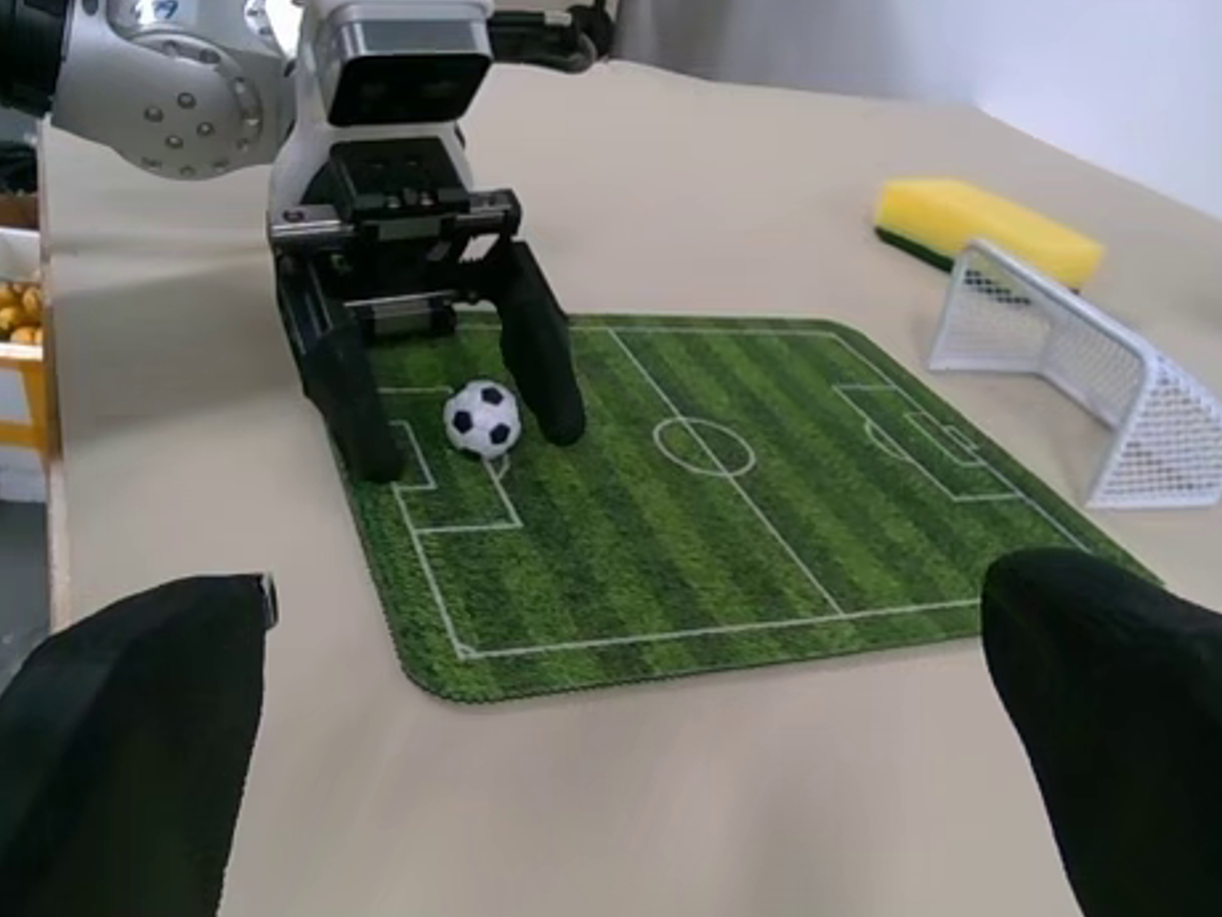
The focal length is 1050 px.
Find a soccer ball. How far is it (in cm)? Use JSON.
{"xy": [484, 423], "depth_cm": 31.0}
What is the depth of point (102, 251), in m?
0.392
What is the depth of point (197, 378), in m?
0.328
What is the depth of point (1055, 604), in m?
0.086
